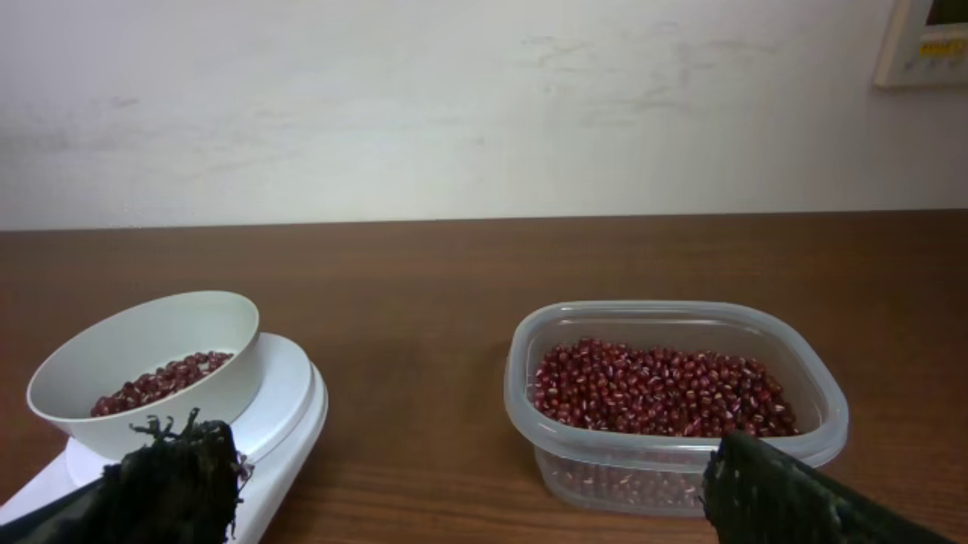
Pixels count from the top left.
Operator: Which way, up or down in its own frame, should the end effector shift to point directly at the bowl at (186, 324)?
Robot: down
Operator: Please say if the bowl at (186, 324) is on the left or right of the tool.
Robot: left
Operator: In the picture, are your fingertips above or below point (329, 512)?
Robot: above
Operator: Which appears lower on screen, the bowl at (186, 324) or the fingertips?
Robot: the fingertips
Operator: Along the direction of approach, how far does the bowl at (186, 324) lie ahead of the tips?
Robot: 222 mm
